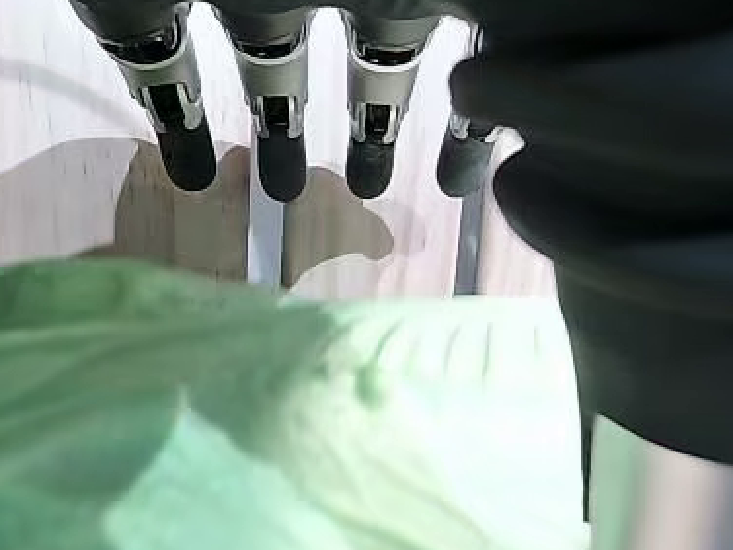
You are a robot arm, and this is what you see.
Operator: Camera distance of the spot at (351, 155)?
Robot: 17.1 cm
Operator: Length of the straight line joining the spot at (367, 182) and the spot at (84, 371)?
Robot: 9.1 cm
Operator: What's the length of the vector from the spot at (657, 406) to the spot at (59, 180)?
Robot: 14.1 cm
Operator: Measure the spot at (351, 155) to the spot at (266, 238), straight line.
Robot: 3.8 cm
Operator: In this picture, how far from the camera is the spot at (657, 406)?
Robot: 6.2 cm
Operator: Estimate the camera's range to the spot at (266, 238).
Robot: 18.7 cm
Operator: Do you think the spot at (84, 371) or the spot at (367, 182) is closer to the camera?
Robot: the spot at (84, 371)
